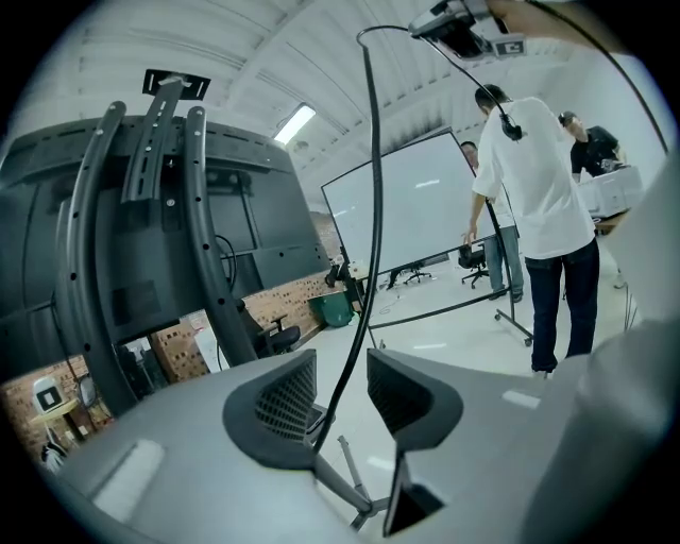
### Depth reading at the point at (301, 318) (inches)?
110.0 in

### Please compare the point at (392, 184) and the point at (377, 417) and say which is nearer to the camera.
the point at (377, 417)

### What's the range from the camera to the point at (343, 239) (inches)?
53.3 in

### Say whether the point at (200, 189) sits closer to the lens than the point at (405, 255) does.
yes

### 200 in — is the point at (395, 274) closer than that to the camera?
yes

